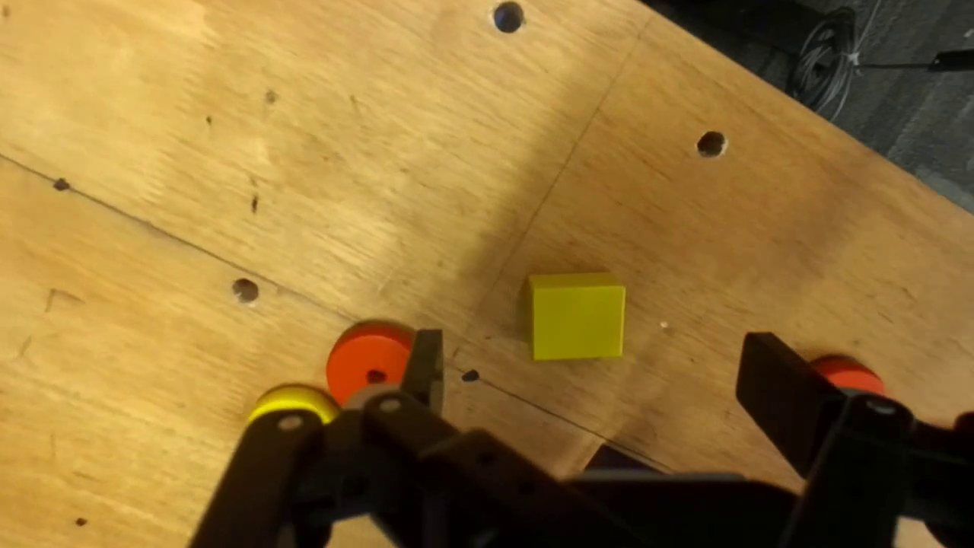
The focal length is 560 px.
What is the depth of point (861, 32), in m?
0.62
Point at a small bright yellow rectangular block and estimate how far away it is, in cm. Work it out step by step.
Pixel: (576, 301)
Opposite edges: (530, 317), (623, 314)
Size in the image = √((623 - 530)² + (317 - 314)²) = 93 px
True size ≈ 3.1 cm
Depth = focal length × true size / size in the image = 560 × 3.1 / 93 = 18.7 cm
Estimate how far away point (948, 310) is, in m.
0.20
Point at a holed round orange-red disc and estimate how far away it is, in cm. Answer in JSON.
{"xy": [374, 347], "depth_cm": 19.4}
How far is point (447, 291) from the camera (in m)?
0.20
